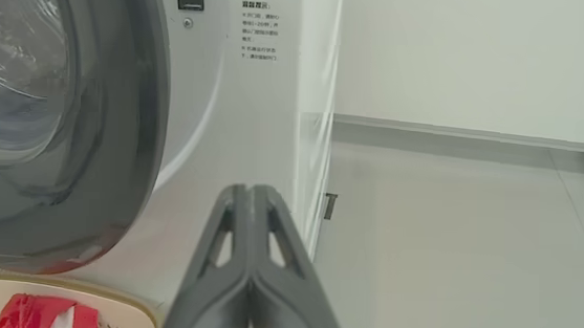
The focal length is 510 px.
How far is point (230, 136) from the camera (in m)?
0.449
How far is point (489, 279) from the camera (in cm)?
78.9
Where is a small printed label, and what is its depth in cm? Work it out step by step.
Location: (261, 21)
Endpoints: (260, 0), (260, 61)
Apparent size = 61 - 0 = 61 px
Actual size: about 4.5 cm
Depth = focal length * actual size / apparent size = 510 * 4.5 / 61 = 37.6 cm
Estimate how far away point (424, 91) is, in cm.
102.4
